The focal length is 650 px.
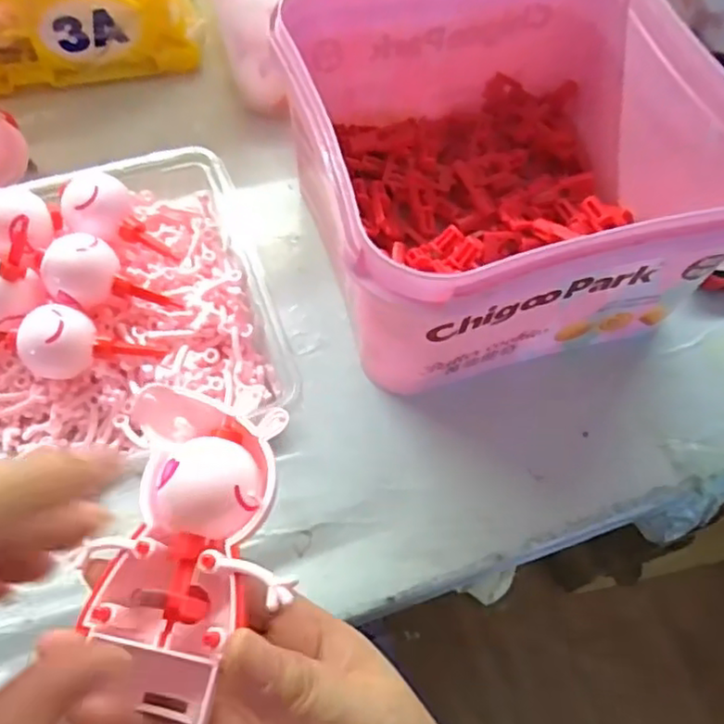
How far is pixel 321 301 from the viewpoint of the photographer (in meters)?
0.370

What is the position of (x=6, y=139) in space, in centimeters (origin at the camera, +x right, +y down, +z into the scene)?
(-20.8, -13.0, 37.4)

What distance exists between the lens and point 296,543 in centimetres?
29.4

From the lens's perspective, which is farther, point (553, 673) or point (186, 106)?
point (553, 673)

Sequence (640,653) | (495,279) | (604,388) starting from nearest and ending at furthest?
(495,279) → (604,388) → (640,653)

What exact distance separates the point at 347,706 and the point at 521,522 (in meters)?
0.138

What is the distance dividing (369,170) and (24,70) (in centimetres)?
25.0

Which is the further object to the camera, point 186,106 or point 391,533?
point 186,106

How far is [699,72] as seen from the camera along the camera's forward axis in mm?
313

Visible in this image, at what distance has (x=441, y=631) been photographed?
94.8 centimetres

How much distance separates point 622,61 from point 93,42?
33.0cm

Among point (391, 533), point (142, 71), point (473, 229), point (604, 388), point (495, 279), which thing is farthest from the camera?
point (142, 71)

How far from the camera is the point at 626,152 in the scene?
1.197 ft

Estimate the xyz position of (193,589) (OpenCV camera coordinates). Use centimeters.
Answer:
(-5.7, 7.6, 21.5)

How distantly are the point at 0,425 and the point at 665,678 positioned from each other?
0.960m

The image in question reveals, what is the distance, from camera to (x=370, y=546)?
0.297m

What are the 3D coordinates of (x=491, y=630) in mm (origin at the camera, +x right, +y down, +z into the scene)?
(193, 400, 965)

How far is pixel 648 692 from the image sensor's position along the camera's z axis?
3.020ft

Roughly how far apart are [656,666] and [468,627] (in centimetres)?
26.8

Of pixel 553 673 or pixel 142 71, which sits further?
pixel 553 673

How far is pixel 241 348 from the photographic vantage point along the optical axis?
0.323 m

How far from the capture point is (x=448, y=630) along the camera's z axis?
3.124 feet

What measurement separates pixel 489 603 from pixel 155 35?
2.845 feet
